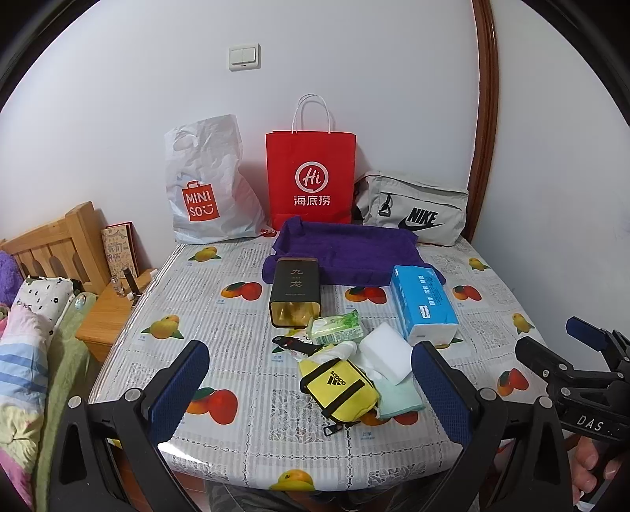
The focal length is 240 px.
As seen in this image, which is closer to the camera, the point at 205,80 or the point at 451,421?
the point at 451,421

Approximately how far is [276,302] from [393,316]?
21.8 cm

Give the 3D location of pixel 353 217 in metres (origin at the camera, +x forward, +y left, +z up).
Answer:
(0.739, -0.133, 0.175)

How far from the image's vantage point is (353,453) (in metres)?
0.231

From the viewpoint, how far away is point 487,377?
0.300 metres

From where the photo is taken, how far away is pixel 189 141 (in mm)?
423

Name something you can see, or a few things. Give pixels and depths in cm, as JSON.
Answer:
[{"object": "purple towel", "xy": [347, 252], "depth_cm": 58.8}, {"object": "green wipes pack", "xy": [335, 327], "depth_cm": 33.7}, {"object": "grey Nike bag", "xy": [414, 212], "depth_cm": 60.9}, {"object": "blue tissue pack", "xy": [423, 301], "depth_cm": 37.1}, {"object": "red paper bag", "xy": [310, 181], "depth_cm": 59.8}, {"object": "white plastic bag", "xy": [205, 184], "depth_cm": 48.9}]

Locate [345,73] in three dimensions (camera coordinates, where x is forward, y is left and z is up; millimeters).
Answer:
(518, -100, 576)

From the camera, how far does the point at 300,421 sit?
26.9 centimetres

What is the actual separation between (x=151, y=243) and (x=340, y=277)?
0.740 metres

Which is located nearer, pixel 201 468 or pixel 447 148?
pixel 201 468

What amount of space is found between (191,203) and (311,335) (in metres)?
0.427

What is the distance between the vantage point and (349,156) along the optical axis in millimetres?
564

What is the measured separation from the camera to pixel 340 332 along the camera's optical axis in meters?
0.333

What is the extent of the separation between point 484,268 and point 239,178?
2.313 ft

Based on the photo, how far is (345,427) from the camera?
0.261 meters

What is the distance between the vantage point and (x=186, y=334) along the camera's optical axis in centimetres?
37.1
